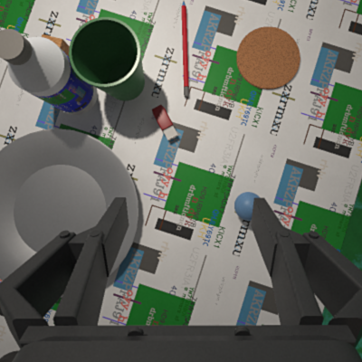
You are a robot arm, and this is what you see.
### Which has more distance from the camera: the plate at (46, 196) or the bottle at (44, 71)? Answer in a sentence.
Ranking the bottle at (44, 71) and the plate at (46, 196) by depth, the farther comes out as the plate.

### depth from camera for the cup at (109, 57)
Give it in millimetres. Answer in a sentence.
From the viewpoint of this photo, the cup at (109, 57) is 356 millimetres away.

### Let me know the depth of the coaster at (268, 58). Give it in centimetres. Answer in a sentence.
The camera sees the coaster at (268, 58) at a depth of 36.7 centimetres.

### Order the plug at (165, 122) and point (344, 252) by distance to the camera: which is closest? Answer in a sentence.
Of the plug at (165, 122) and point (344, 252), the camera is closer to the plug at (165, 122).

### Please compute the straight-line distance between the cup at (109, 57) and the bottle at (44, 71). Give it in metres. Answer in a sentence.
The vector from the cup at (109, 57) to the bottle at (44, 71) has a length of 0.109 metres.

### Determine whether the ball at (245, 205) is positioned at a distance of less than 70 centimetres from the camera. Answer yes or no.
Yes.

